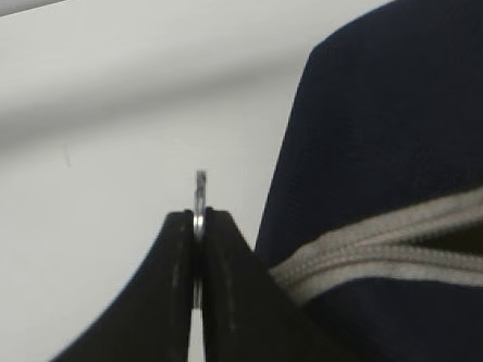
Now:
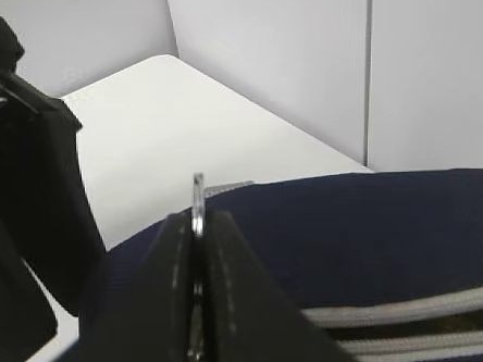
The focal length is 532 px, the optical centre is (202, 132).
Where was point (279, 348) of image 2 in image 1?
on the gripper
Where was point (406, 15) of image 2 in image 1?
out of view
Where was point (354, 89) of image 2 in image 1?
out of view
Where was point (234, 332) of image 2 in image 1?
on the gripper
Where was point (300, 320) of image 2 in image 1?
on the gripper
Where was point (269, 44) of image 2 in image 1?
out of view
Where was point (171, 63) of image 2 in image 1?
out of view
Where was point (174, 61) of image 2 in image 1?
out of view
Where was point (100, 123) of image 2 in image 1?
out of view
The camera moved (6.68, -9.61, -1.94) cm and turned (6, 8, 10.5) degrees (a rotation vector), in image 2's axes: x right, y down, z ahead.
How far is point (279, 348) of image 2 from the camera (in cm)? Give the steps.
Match in image 1: it moves with the camera, so can't triangulate
Estimated depth ≈ 6.8 cm
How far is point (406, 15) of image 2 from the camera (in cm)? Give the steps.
Match in image 1: out of view, so can't triangulate
Estimated depth ≈ 43.5 cm
